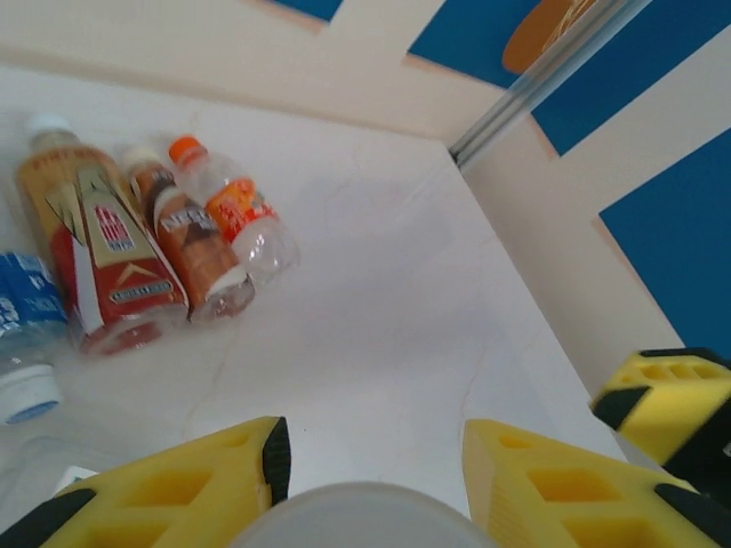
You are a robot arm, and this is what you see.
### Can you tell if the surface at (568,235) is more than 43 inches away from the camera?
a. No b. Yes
a

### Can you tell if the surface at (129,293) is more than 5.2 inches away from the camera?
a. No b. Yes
b

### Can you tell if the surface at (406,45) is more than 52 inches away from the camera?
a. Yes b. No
b

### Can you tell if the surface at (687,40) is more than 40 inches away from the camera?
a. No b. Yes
a

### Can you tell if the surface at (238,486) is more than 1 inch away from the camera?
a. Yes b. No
a

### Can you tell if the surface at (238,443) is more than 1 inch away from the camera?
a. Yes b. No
a

